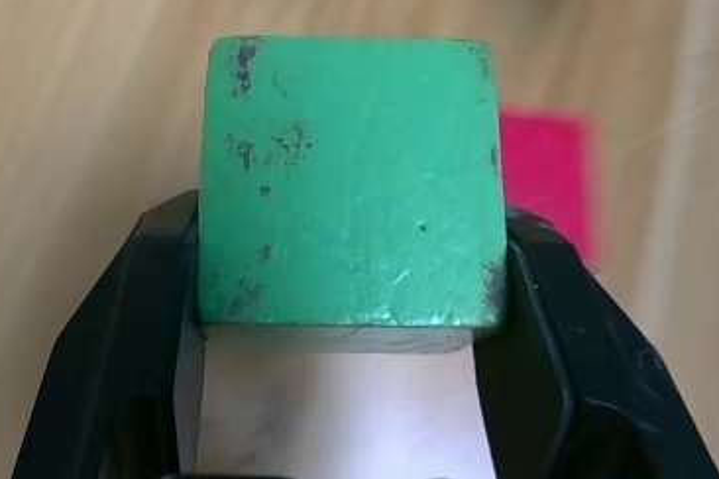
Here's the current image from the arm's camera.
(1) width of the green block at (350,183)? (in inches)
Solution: 1.6 in.
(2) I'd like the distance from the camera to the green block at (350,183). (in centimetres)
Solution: 10.1 cm.
